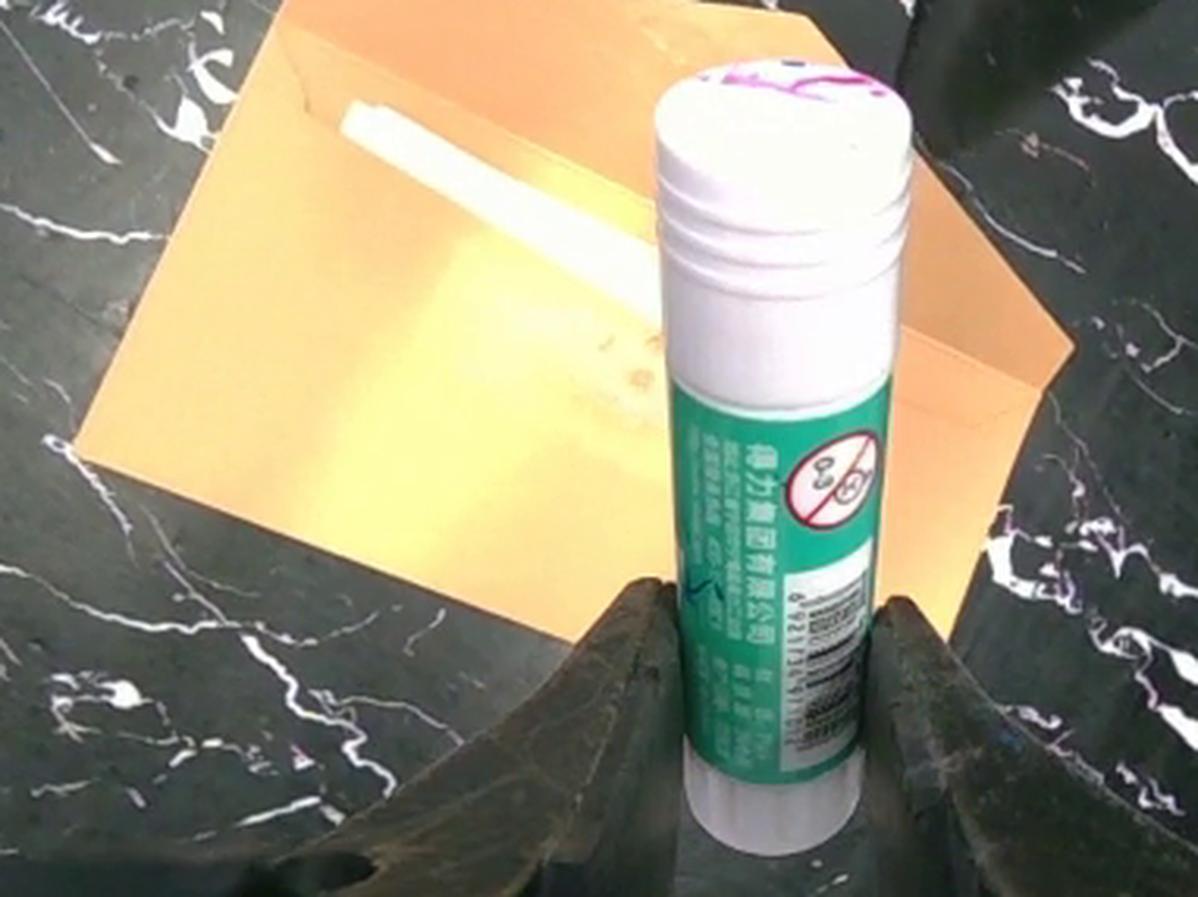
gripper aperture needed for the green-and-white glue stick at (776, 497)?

My estimate is 18 mm.

